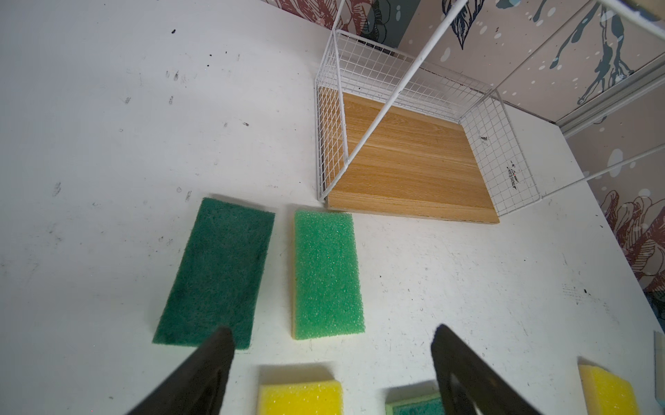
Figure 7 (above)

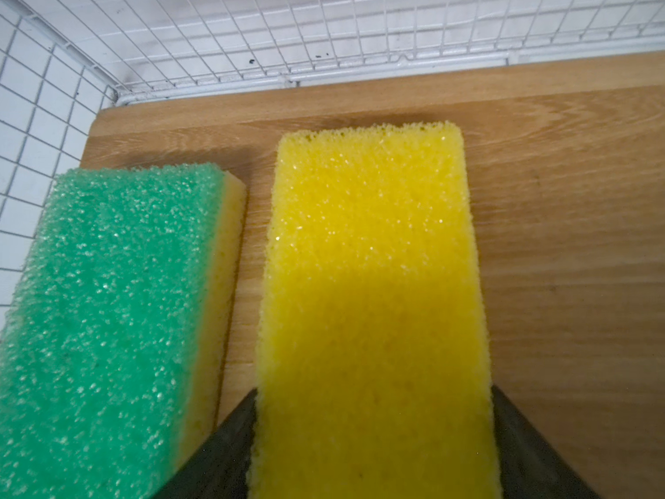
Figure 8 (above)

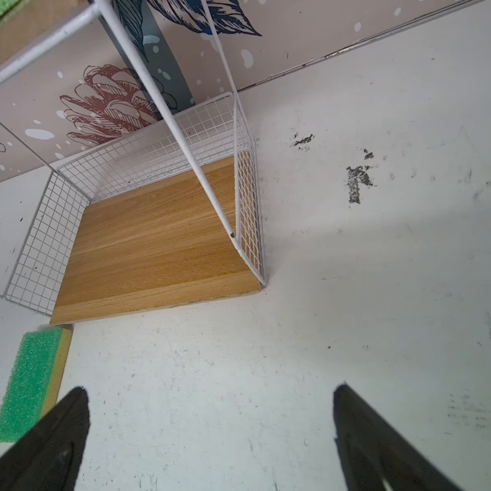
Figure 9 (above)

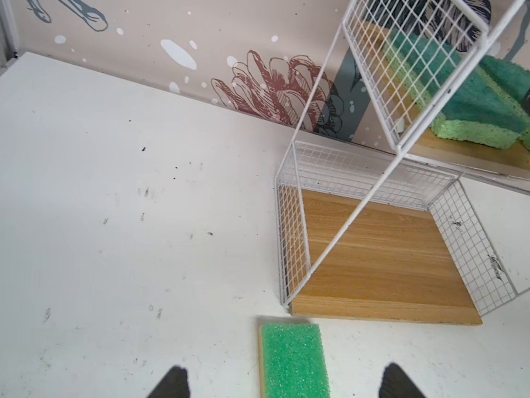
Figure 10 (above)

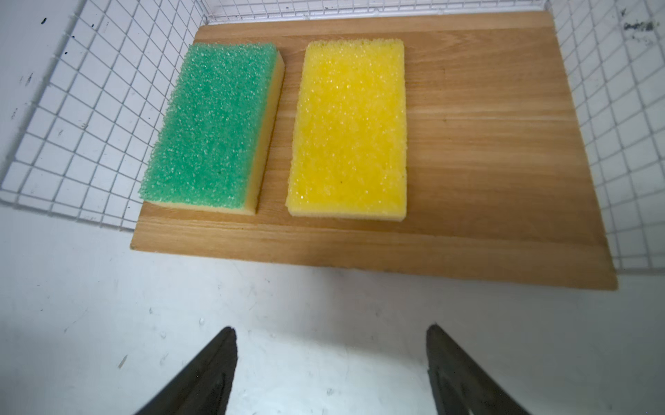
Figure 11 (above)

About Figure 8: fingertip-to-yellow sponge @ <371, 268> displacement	Right by 0 centimeters, up by 4 centimeters and forward by 2 centimeters.
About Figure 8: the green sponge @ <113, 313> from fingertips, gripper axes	Left by 9 centimeters, up by 2 centimeters and forward by 2 centimeters.
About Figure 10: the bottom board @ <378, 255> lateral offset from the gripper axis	Right by 15 centimeters.
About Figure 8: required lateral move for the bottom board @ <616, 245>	Right.
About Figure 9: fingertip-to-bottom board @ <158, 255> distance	26 centimeters.
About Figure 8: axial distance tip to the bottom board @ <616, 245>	3 centimeters.
